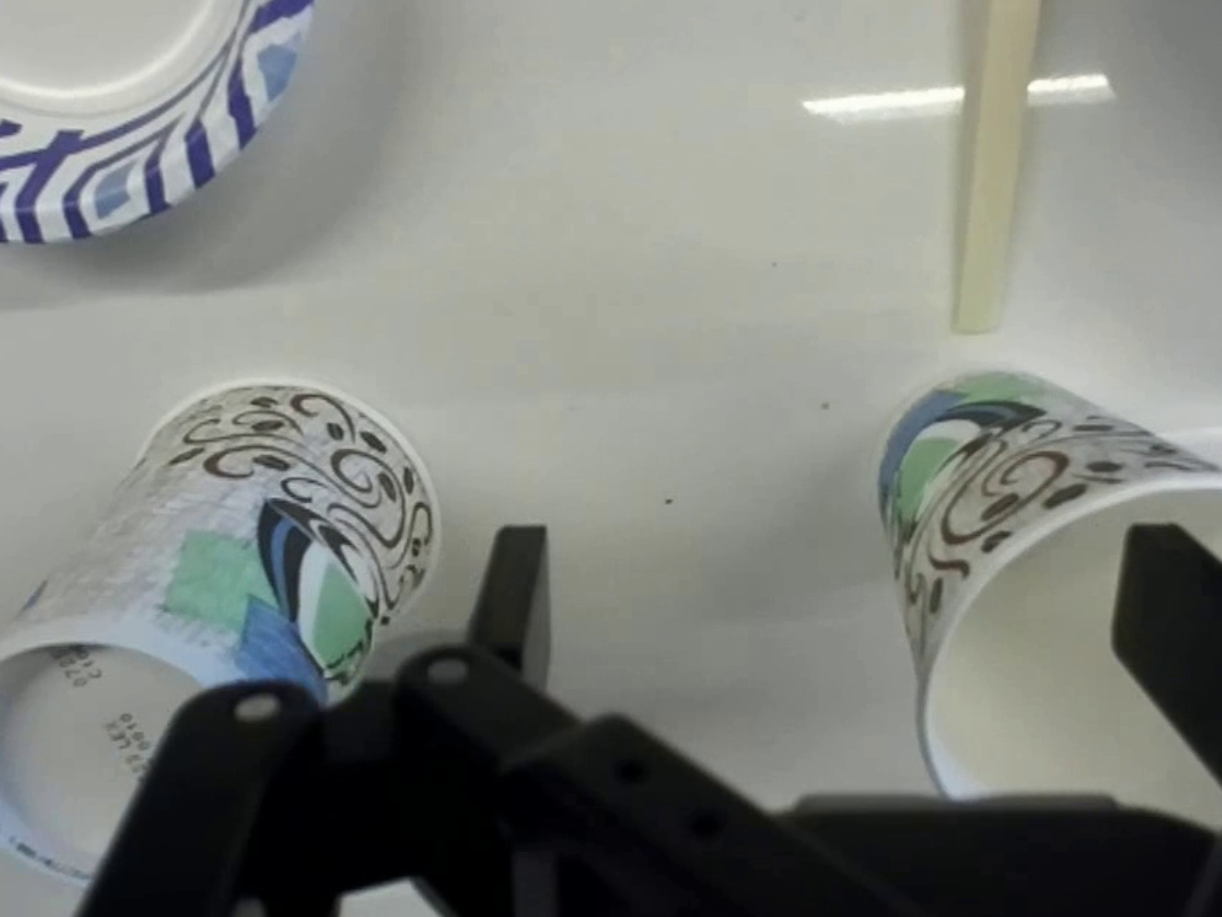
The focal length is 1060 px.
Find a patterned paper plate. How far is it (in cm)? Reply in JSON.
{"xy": [9, 60], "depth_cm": 26.0}
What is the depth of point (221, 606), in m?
0.210
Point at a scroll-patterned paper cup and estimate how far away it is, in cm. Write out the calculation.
Pixel: (247, 571)
Edges: (24, 858), (369, 410)
Size in pixels = √((369 − 24)² + (858 − 410)²) = 565 px
Physical size ≈ 12.9 cm
Depth = focal length × physical size ÷ size in pixels = 1060 × 12.9 ÷ 565 = 24.2 cm
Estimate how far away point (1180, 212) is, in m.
0.272
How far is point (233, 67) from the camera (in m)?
0.234
